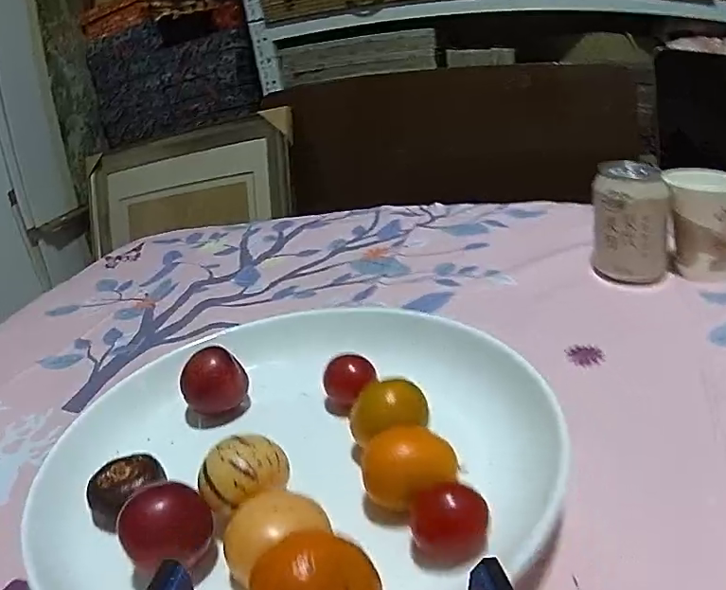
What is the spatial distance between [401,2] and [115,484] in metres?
1.29

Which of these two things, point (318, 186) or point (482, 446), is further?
point (318, 186)

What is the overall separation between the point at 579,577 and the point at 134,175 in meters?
1.58

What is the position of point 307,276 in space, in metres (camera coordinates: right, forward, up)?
(-0.051, 0.541, 0.018)

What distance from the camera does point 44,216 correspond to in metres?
1.50

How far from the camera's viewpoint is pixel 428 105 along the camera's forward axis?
1.32 meters

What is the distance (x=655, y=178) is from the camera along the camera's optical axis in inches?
16.55

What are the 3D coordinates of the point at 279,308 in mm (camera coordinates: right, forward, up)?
(-69, 484, -10)

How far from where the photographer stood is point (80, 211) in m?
1.61

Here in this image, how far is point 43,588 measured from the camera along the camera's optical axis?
182 millimetres

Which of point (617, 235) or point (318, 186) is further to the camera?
point (318, 186)

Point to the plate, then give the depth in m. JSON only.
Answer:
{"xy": [530, 432], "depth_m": 0.252}

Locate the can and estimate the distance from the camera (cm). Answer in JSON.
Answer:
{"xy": [629, 233], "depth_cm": 42.8}

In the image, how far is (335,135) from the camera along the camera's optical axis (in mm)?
1399

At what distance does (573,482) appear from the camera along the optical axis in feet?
0.81

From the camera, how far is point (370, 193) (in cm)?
141.4

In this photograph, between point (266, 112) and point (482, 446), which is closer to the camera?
point (482, 446)

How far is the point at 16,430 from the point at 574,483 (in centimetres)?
36.4

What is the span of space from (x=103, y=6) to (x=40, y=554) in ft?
5.87
